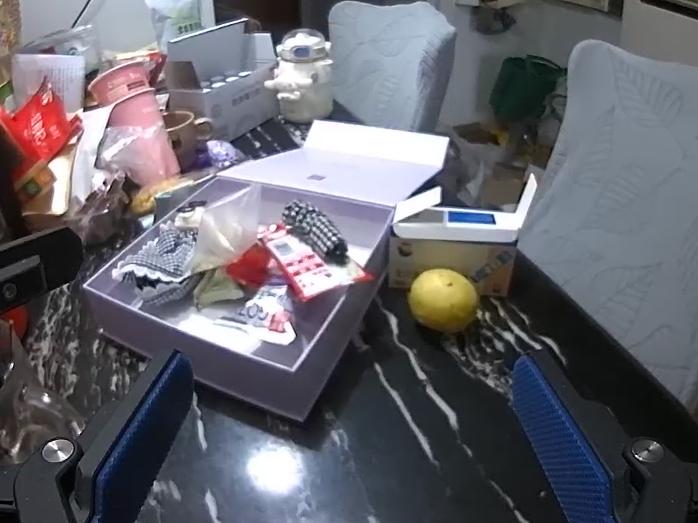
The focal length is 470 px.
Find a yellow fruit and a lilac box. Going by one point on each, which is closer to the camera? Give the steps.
Yellow fruit: at (444, 299), depth ≈ 36.5 cm
Lilac box: at (293, 374), depth ≈ 29.2 cm
Depths: 29.2 < 36.5
Closer: lilac box
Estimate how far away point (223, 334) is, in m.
0.391
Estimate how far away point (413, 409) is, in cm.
32.9
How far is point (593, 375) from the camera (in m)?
0.341
